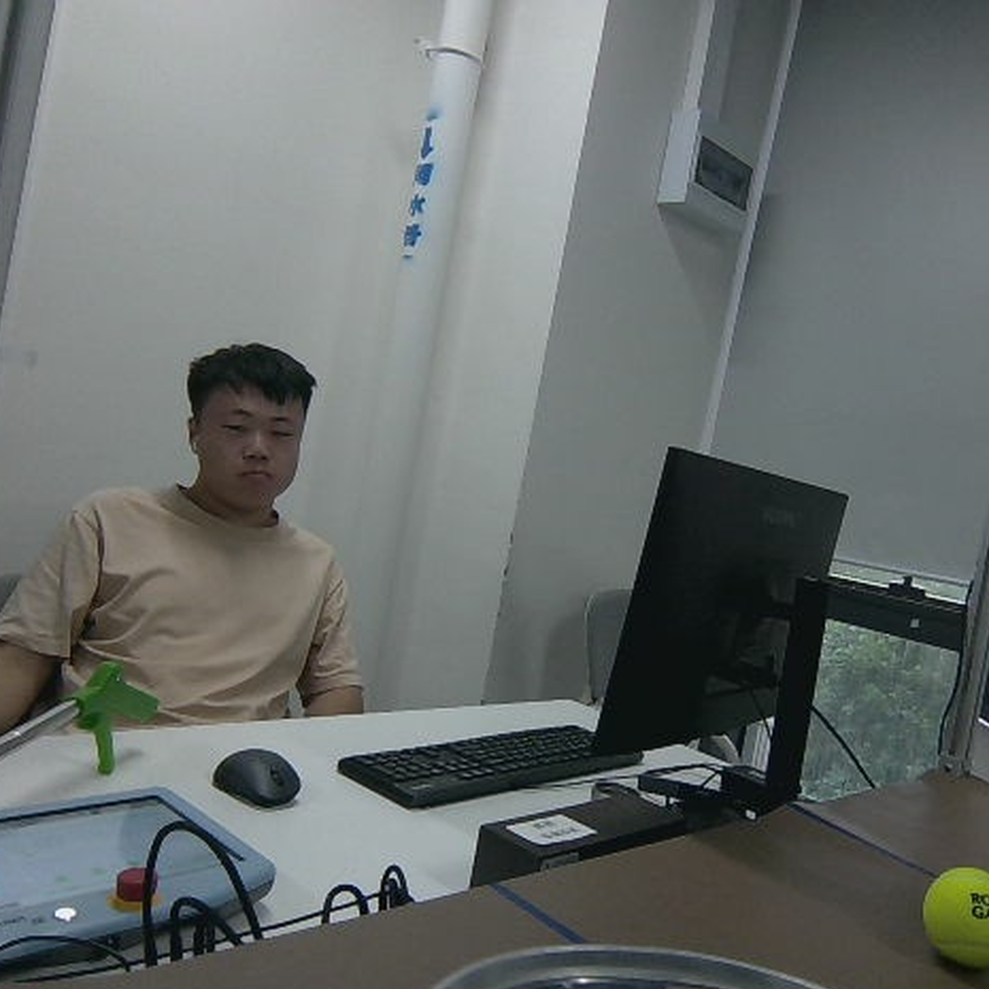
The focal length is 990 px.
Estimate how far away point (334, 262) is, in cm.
260.6
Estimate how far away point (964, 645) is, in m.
1.28
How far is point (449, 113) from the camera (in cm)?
244.0
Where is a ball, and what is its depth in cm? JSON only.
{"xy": [968, 904], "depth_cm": 70.2}
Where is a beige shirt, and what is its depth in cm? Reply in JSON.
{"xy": [218, 615], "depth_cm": 158.1}
